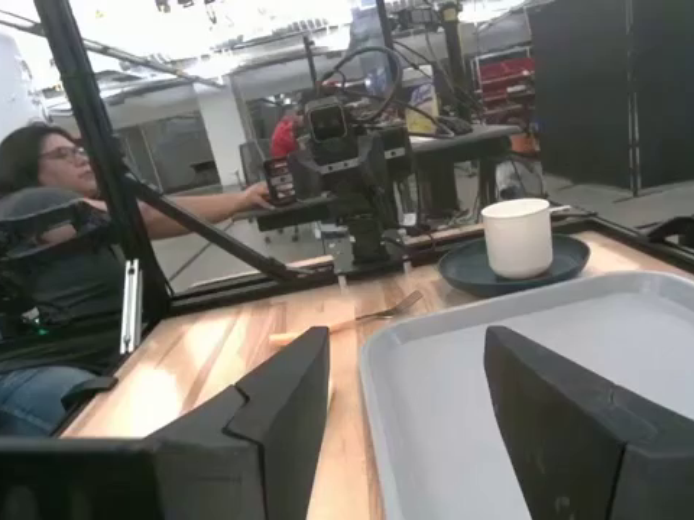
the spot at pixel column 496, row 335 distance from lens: 0.10 meters
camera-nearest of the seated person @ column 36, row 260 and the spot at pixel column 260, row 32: The seated person @ column 36, row 260
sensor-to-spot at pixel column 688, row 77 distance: 3.37 meters
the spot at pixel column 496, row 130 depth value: 1.21 meters
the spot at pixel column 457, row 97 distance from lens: 1.62 meters
